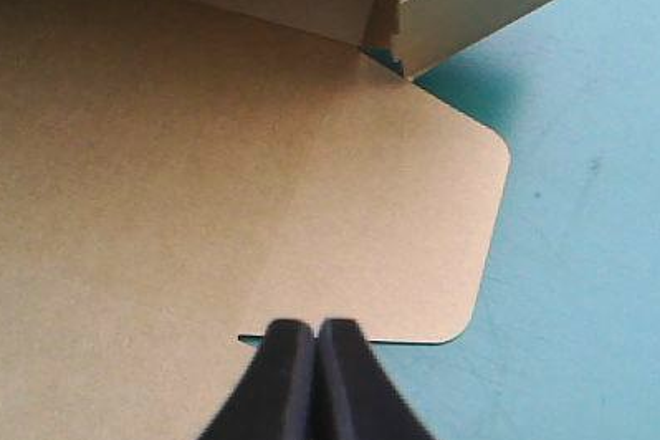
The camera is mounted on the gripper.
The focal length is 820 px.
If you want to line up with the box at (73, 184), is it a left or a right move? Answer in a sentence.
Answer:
Relative to my fingers, the box at (73, 184) is on my left.
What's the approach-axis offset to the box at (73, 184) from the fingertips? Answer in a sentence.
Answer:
The box at (73, 184) lies ahead of the gripper tips, along the gripper axis, by 27.7 cm.
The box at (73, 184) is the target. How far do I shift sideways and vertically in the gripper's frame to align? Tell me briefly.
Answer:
Go 11.8 cm left and 8.3 cm down.
